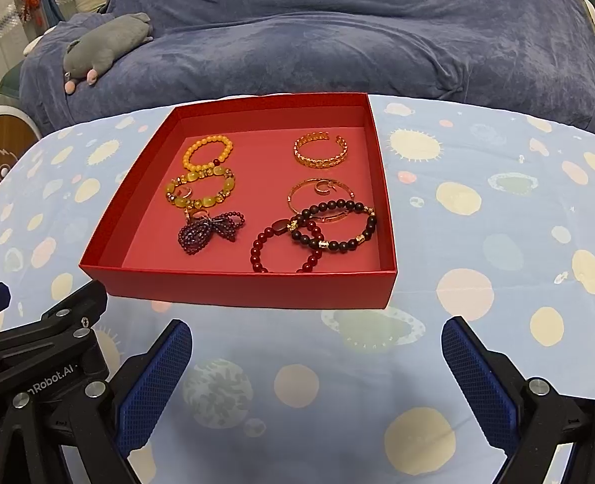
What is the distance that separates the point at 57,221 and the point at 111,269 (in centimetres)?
22.2

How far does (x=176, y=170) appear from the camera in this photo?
1.112 feet

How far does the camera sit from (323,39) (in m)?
0.731

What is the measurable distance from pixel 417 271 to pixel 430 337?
56 millimetres

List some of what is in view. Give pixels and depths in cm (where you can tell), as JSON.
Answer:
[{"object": "red tray", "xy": [240, 288], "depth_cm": 20.0}, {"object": "dark red bead bracelet", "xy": [288, 248]}]

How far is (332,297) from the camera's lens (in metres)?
0.201

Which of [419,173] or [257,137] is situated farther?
[257,137]

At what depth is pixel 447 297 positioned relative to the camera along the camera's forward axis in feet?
0.690

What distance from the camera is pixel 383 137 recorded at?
0.339 m

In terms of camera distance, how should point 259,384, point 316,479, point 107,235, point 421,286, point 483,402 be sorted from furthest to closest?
point 107,235 → point 421,286 → point 259,384 → point 316,479 → point 483,402

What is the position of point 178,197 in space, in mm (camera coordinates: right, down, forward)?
(-122, -45, 300)

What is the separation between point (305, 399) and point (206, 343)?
81mm

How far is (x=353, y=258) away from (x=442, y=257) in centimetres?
7.4

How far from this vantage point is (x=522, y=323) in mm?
186

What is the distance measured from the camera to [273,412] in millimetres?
177

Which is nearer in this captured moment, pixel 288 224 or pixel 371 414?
pixel 371 414

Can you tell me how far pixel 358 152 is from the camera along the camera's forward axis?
32.2 centimetres

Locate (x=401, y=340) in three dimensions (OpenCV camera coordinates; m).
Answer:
(0.070, 0.068, 0.197)
